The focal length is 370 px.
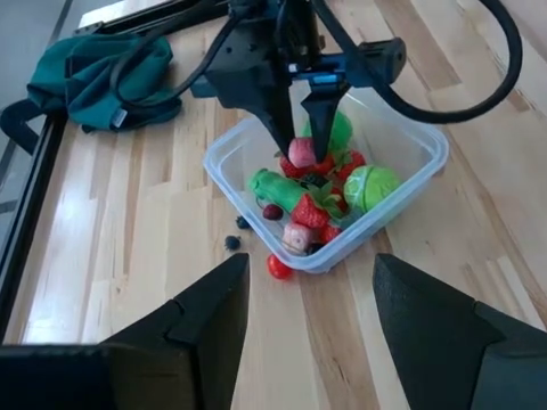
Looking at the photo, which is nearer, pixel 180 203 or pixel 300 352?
pixel 300 352

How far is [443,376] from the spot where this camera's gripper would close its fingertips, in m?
0.046

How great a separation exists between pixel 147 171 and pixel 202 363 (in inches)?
17.05

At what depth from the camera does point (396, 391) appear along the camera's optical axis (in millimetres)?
268

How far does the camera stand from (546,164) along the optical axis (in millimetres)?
325

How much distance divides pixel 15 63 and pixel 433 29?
2.999 meters

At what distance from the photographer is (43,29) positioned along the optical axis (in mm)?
2748

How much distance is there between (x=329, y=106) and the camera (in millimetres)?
282

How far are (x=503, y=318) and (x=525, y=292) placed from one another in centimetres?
26.4

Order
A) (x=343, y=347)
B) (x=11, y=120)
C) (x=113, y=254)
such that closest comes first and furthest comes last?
(x=343, y=347), (x=113, y=254), (x=11, y=120)

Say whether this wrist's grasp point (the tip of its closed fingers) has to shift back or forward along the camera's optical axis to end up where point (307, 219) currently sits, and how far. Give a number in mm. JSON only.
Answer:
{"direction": "forward", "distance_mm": 203}

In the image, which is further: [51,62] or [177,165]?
[51,62]

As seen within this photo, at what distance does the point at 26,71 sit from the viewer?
2481 mm

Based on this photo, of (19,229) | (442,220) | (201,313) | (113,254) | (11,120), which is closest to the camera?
(201,313)

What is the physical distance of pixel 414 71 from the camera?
428mm

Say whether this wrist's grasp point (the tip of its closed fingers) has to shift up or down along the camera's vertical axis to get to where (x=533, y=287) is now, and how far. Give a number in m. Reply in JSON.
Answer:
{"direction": "down", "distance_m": 0.044}

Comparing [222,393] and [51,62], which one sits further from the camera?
[51,62]

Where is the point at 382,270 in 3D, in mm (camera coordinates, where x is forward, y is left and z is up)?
(98, -29, -18)

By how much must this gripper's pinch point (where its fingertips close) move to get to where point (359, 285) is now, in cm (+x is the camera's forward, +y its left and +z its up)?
(20.7, -6.1, -4.9)

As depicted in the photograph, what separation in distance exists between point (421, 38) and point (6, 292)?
56.8cm

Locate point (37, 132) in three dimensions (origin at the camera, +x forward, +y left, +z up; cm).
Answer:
(57.5, 36.3, 11.1)

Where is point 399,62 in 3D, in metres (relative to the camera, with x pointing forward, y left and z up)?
(0.271, -0.094, 0.106)

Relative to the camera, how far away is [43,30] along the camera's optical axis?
273.7 cm

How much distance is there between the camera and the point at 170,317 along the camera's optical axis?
2.62 inches

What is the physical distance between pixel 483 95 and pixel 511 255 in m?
0.185

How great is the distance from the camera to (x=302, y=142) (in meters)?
0.316

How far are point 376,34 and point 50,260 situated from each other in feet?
1.600
